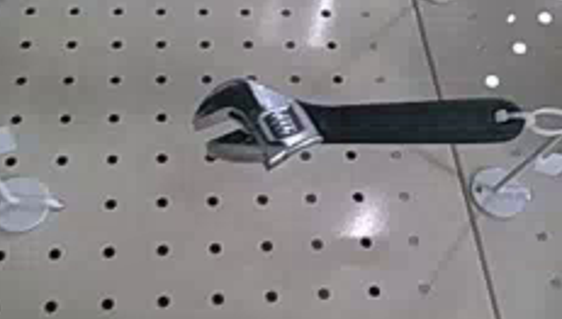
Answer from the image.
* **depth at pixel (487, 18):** 41.2 cm
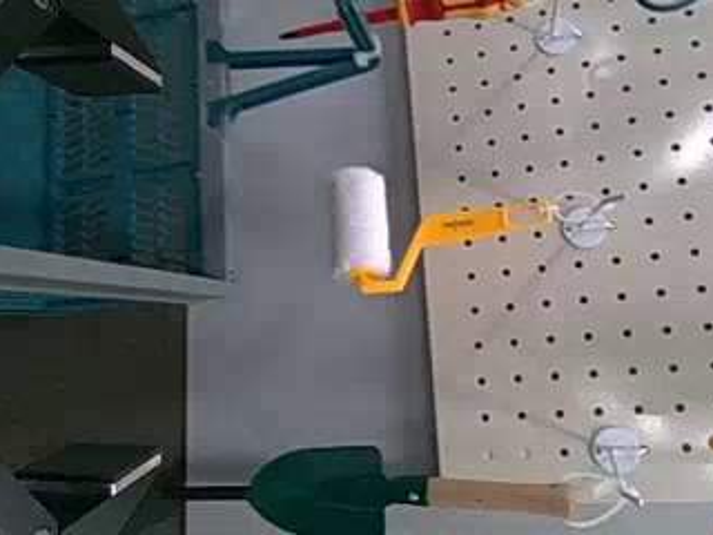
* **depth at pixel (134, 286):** 23.9 cm
